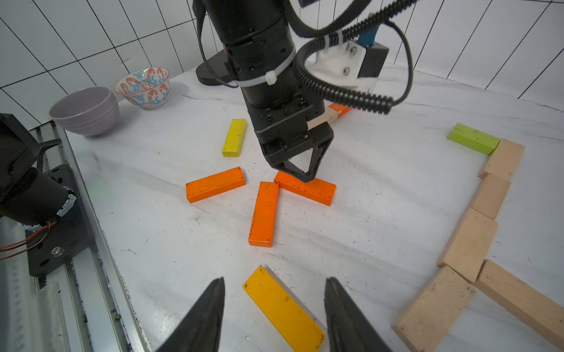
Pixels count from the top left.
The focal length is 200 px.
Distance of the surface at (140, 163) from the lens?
Close to 0.367 m.

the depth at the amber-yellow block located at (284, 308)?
The amber-yellow block located at (284, 308) sits about 0.201 m away.

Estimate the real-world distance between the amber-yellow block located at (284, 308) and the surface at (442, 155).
About 0.334 m apart.

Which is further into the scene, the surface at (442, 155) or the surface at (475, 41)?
The surface at (475, 41) sits farther back.

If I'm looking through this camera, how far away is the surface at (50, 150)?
Approximately 0.415 m.

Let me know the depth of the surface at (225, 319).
Estimated at 0.212 m.

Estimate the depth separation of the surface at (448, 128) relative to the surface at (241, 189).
0.048 m more distance.

